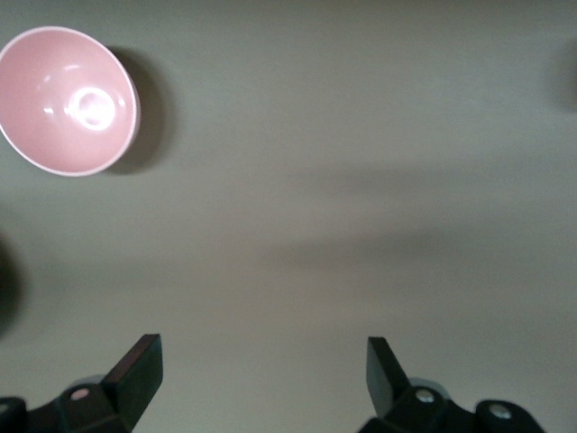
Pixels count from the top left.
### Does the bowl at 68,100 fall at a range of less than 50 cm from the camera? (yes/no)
Yes.

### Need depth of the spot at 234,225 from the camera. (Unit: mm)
About 416 mm.

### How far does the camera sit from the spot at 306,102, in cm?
38.7 cm, roughly.

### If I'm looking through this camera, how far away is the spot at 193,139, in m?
It's about 0.393 m away.

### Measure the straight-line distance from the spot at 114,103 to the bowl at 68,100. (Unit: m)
About 0.049 m.

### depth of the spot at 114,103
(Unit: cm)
It's about 37.1 cm away.

